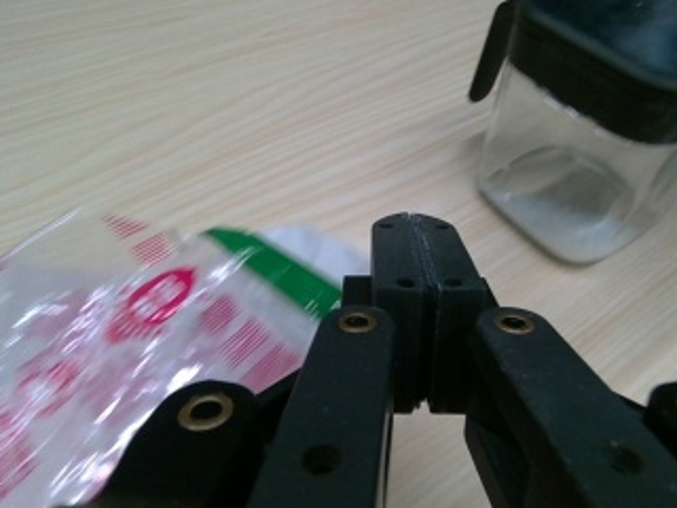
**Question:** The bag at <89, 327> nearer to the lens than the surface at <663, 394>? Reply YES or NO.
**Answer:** NO

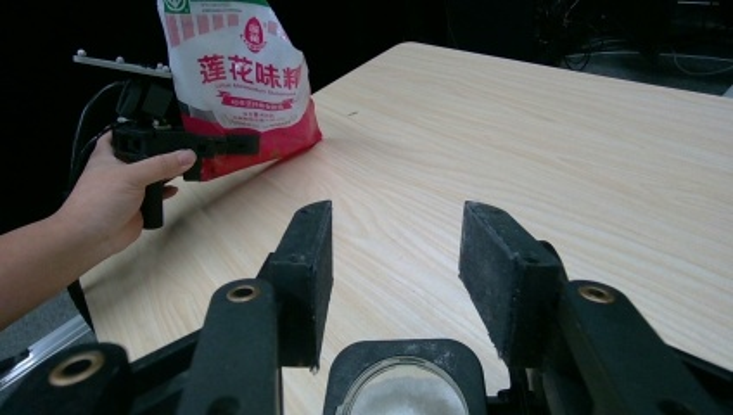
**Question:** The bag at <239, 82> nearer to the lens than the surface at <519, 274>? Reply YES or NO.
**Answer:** NO

